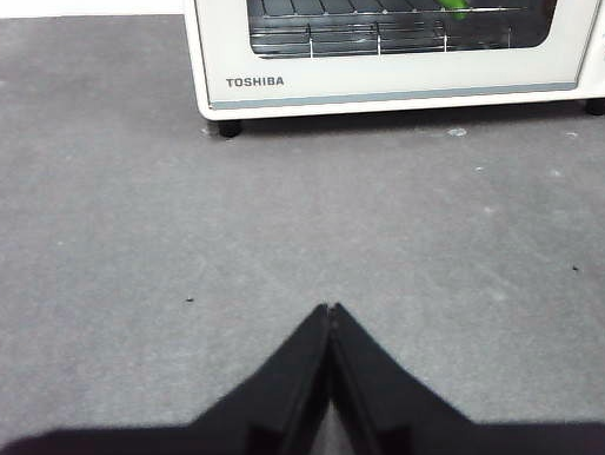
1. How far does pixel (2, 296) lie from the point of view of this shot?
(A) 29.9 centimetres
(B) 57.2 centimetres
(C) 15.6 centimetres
A
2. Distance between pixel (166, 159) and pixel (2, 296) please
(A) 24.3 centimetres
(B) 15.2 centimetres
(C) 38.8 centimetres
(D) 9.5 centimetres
B
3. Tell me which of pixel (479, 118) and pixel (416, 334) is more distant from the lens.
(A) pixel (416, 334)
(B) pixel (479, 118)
B
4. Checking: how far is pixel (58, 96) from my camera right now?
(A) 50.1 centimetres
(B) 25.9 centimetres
A
